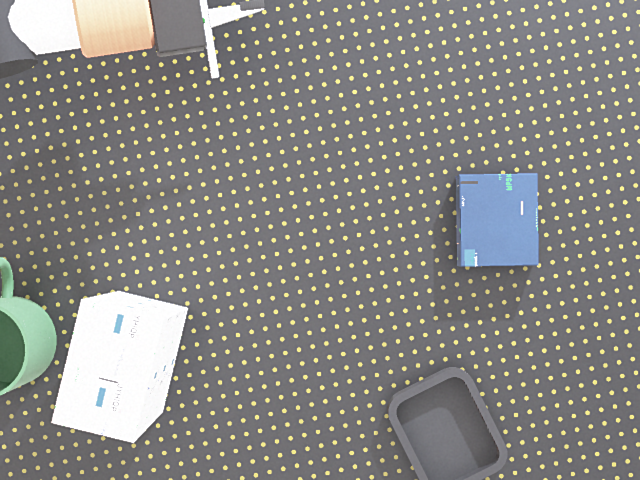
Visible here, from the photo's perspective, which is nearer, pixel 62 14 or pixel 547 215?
pixel 62 14

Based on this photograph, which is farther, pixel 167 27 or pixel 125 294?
pixel 125 294

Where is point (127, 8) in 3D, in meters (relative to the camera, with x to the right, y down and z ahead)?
(-0.154, -0.185, 0.990)

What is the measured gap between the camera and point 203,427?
1.141 m

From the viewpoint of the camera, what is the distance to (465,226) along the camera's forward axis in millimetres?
1112

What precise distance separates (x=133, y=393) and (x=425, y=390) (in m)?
0.300

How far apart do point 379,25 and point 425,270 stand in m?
0.230

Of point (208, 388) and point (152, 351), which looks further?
point (208, 388)

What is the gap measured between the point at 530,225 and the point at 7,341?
0.487 m

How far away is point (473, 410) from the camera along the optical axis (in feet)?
3.735

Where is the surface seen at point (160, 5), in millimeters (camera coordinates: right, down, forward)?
(-129, -190, 1004)

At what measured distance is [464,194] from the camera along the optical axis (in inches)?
43.78

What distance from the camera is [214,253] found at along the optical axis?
3.747ft

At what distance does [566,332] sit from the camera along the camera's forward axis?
3.746ft

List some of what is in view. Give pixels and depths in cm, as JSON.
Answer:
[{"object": "tray", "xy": [447, 428], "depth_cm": 113.8}]

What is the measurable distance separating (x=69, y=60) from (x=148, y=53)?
0.073 metres

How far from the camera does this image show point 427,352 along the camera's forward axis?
1.142 meters

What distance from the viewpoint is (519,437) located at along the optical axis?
3.745 ft
